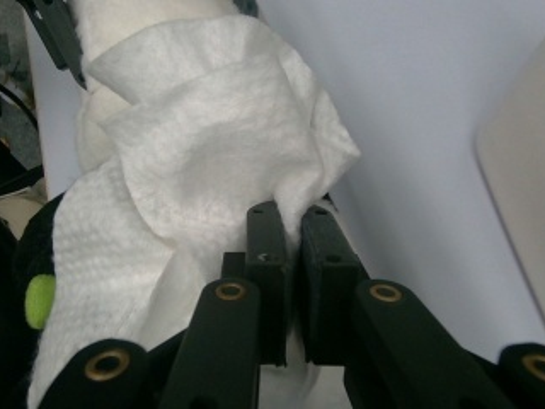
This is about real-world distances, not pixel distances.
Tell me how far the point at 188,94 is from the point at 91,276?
0.070 meters

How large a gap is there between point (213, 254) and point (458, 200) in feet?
0.667

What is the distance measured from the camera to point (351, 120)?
28.1 centimetres

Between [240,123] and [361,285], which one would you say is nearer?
[361,285]

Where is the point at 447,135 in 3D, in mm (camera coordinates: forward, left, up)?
(271, -123, 49)

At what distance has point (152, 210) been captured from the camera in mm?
114

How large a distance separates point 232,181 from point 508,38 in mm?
284

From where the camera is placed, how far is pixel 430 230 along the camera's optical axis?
0.251 meters

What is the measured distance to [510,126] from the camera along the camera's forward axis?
0.217 meters

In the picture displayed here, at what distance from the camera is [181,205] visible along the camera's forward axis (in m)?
0.115

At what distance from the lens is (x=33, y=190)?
0.409 metres

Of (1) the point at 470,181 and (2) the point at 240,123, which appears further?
(1) the point at 470,181

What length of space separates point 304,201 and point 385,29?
0.251 metres

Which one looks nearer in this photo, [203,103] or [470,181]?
[203,103]

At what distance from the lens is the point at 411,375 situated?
0.052m

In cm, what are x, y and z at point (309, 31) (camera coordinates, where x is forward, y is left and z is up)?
(30.9, -3.0, 14.3)

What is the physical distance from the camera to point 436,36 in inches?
11.69

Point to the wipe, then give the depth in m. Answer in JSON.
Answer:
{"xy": [203, 161], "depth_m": 0.114}
